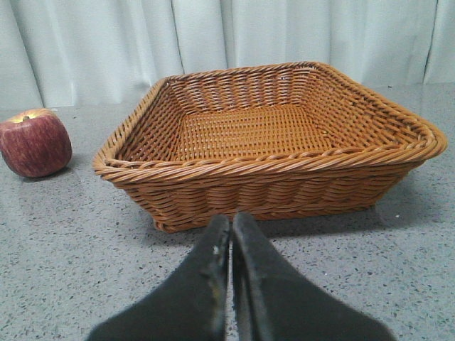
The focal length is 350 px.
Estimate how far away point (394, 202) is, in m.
0.287
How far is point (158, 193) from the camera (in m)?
0.237
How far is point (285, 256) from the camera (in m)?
0.237
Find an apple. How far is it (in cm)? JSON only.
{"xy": [35, 142], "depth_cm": 35.4}
